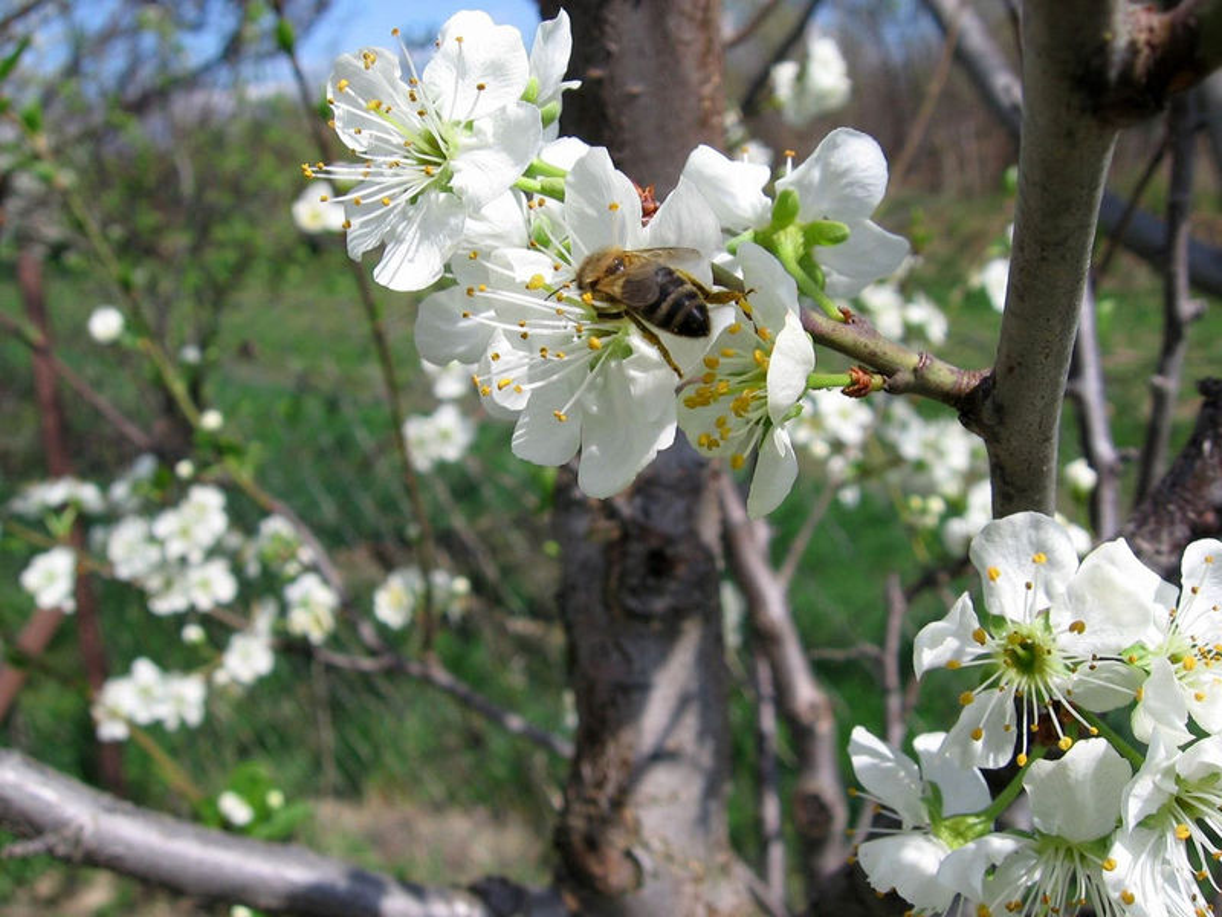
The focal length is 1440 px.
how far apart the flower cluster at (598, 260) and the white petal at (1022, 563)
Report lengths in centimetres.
Around 4.4 centimetres.
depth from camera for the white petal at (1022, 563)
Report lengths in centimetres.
Around 12.0 centimetres.
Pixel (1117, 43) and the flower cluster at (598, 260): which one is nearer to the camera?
Pixel (1117, 43).
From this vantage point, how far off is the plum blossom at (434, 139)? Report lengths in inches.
Around 5.3 inches.
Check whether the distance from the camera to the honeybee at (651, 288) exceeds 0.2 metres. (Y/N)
N.
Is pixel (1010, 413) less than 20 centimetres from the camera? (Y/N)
Y.
